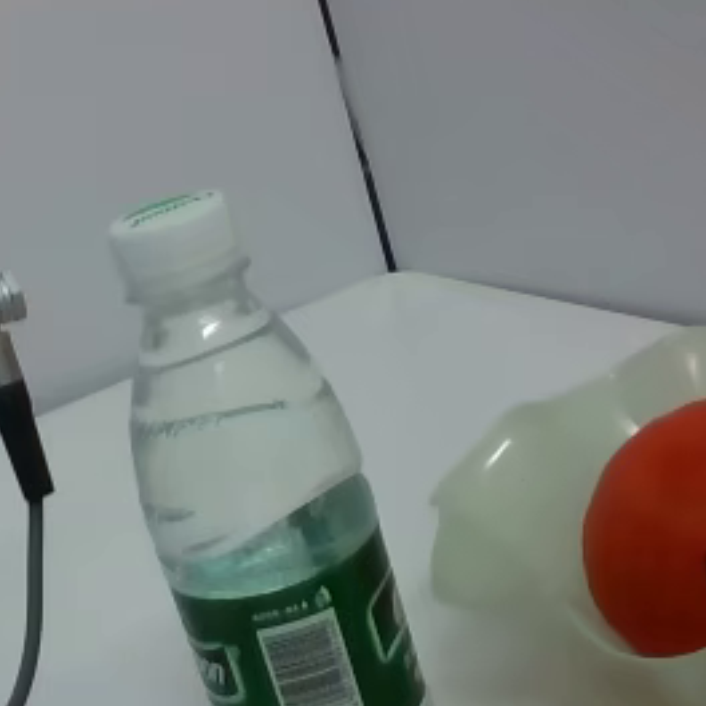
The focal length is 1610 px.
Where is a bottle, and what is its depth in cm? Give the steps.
Location: (276, 560)
Opposite edges: (158, 553), (366, 484)
Apparent span = √((366 − 158)² + (553 − 484)²) = 219 px
True span ≈ 5.7 cm
Distance = focal length × true span ÷ apparent span = 1610 × 5.7 ÷ 219 = 41.9 cm
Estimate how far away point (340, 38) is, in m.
0.91
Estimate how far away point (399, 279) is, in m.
0.94
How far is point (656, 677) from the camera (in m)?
0.40
